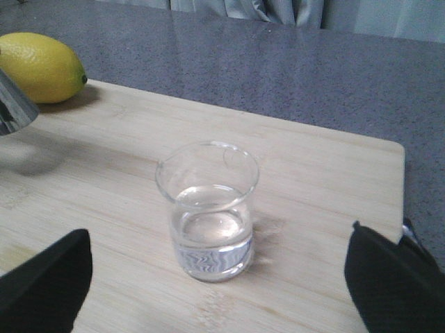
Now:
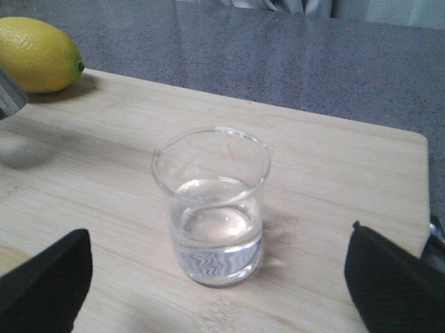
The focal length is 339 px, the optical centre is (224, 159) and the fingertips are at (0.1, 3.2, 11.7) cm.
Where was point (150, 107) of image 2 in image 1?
[149, 117]
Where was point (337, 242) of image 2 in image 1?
[320, 242]
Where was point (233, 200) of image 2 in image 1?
[227, 206]
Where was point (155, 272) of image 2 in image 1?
[157, 269]
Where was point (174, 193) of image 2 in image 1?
[174, 199]
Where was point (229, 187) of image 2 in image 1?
[223, 194]
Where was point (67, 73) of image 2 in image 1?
[72, 85]
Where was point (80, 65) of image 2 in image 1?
[83, 77]
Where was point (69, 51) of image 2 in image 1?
[73, 65]
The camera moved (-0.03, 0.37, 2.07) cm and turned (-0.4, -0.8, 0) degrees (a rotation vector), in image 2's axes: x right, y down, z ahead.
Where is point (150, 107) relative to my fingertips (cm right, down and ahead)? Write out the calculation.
Same point in image 1: (149, 117)
Lens distortion: small
With the camera's turn undone = (149, 117) rotated by (0.4, 0.8, 0) degrees = (154, 115)
Disparity in y = 115 - 107 = 8 px, too small to triangulate
Depth ~ 29.5 cm
Right of the camera = (x - centre x) * depth / focal length = (150 - 224) * 29.5 / 339 = -6.4 cm
Down from the camera = (y - centre y) * depth / focal length = (107 - 159) * 29.5 / 339 = -4.5 cm
Offset = (right, down, depth) - fingertips = (-6.4, -4.5, 29.5) - (0.1, 3.2, 11.7) = (-6.5, -7.7, 17.8) cm
If I closed now, would that point be between the fingertips? no
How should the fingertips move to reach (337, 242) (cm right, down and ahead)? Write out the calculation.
Same point in image 1: (320, 242)
Lens distortion: small
With the camera's turn undone = (320, 242) rotated by (0.4, 0.8, 0) degrees = (325, 240)
Disparity in x = 325 - 337 = -12 px
Pixels from centre = 325 - 224 = 101 px
Depth = (focal length * move right - pixels from centre * move ahead) / disparity = (339 * (-0.03) - 101 * 2.07) / (-12) = (-10.17 - 209.07) / (-12) = -219.24 / (-12) = 18.3 cm
Right of the camera = (x - centre x) * depth / focal length = (337 - 224) * 18.3 / 339 = 6.1 cm
Down from the camera = (y - centre y) * depth / focal length = (242 - 159) * 18.3 / 339 = 4.5 cm
Offset = (right, down, depth) - fingertips = (6.1, 4.5, 18.3) - (0.1, 3.2, 11.7) = (6.0, 1.3, 6.6) cm
If I closed now, would that point be between the fingertips? no
